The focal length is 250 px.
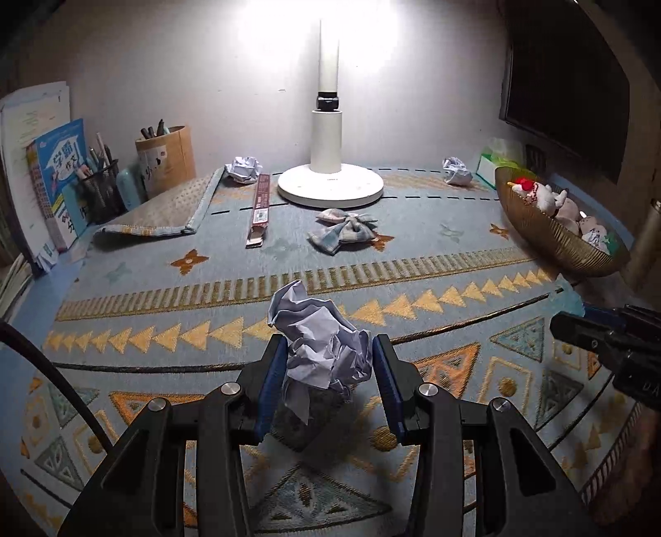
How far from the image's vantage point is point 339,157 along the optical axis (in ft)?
1.214

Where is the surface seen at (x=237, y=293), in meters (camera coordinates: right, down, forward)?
(-0.077, 0.015, 0.206)

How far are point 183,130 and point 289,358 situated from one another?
0.373 meters

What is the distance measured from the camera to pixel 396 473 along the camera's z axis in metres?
0.105

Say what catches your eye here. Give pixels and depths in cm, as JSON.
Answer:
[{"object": "paper ball", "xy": [322, 343], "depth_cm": 10.4}]

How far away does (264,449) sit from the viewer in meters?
0.116

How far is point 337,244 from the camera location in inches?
9.79

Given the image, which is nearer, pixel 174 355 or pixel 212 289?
pixel 174 355

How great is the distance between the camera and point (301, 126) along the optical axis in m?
0.385

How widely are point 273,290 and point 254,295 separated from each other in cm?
1.7

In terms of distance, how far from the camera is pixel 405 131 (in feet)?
1.385

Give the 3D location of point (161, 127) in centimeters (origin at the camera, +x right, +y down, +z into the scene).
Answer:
(-23.9, -21.3, 26.2)

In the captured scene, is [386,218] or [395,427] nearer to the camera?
[395,427]

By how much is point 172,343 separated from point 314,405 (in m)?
0.117

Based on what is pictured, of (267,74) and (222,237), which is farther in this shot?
(267,74)

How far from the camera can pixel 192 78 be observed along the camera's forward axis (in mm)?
279

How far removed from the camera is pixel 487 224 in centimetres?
31.5

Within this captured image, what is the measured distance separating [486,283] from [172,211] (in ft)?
1.272
